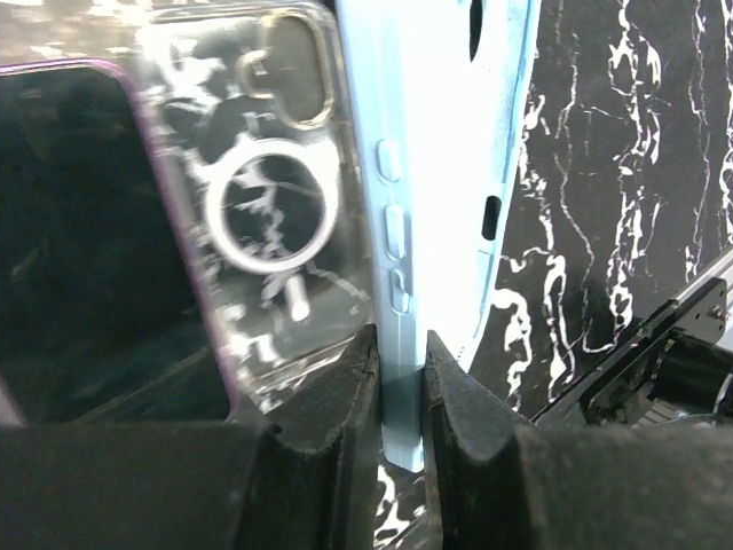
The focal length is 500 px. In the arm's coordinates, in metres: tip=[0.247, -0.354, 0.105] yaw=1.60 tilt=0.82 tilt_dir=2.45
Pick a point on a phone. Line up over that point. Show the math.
Phone: at (68, 320)
Where the gripper would land: (288, 273)
Error right in the image ≈ -0.082 m
Error up in the image ≈ -0.003 m
Image right, in the arm's axes = (cos(yaw), sin(yaw)) = (cos(1.60), sin(1.60)) = (-0.029, 1.000)
Image up, in the arm's axes = (-sin(yaw), cos(yaw)) = (-1.000, -0.029)
Move = error right × image right + error up × image up = -0.082 × (-0.029, 1.000) + (-0.003) × (-1.000, -0.029) = (0.005, -0.082) m
New position = tip + move = (0.247, -0.354) + (0.005, -0.082) = (0.252, -0.436) m
Length of the move = √(0.005² + (-0.082)²) = 0.082 m
Lined up before moving (within 0.02 m)? 0.082 ≥ 0.02, so no
